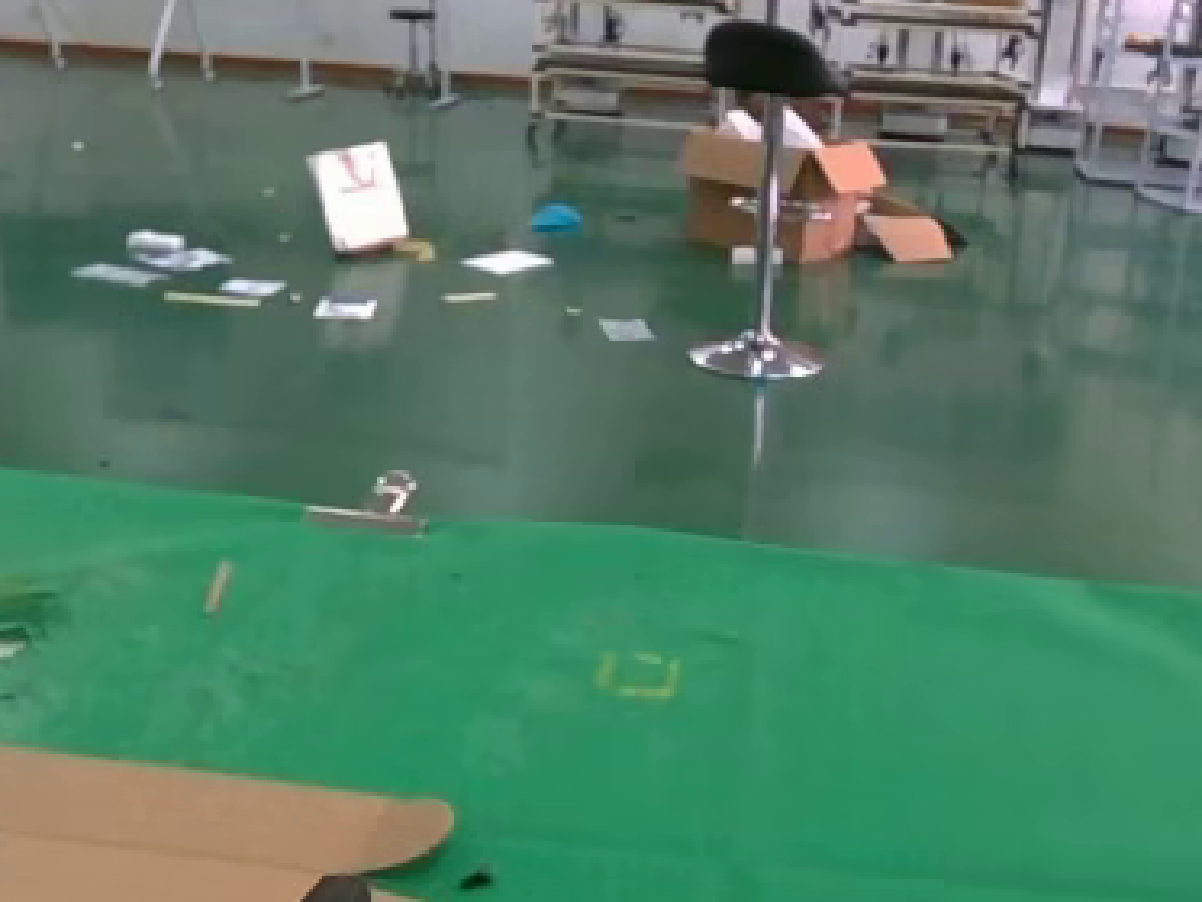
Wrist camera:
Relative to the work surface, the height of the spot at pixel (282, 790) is 0.0 cm.
